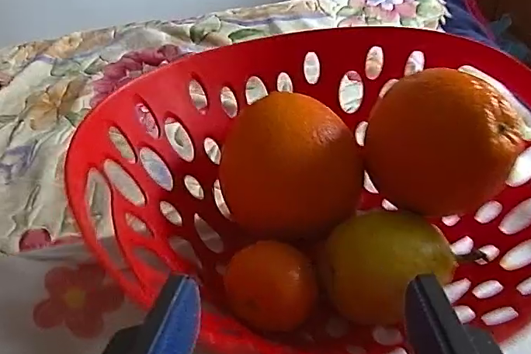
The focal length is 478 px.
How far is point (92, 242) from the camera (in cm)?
14.6
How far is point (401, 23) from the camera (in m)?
1.131
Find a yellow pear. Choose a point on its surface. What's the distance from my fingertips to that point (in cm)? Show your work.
Where the fingertips would meet: at (303, 287), depth ≈ 13.1 cm
Yellow pear: at (382, 266), depth ≈ 20.5 cm
Forward = object depth - fingertip depth = 20.5 - 13.1 = 7.4 cm
Right of the fingertips ≈ 3.5 cm
Down from the fingertips ≈ 1.1 cm
Total distance = √(forward² + right² + down²) = √(7.4² + 3.5² + 1.1²) = 8.3 cm
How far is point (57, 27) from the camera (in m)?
1.682
